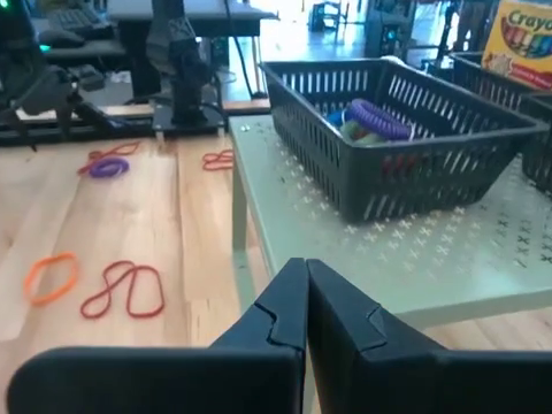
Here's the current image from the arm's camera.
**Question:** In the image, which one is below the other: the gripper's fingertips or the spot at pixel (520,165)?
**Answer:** The gripper's fingertips.

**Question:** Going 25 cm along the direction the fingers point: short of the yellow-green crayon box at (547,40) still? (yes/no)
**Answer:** No.

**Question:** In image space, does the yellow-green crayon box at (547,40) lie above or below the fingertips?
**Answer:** Above.

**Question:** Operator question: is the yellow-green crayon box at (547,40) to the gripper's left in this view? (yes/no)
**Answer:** No.

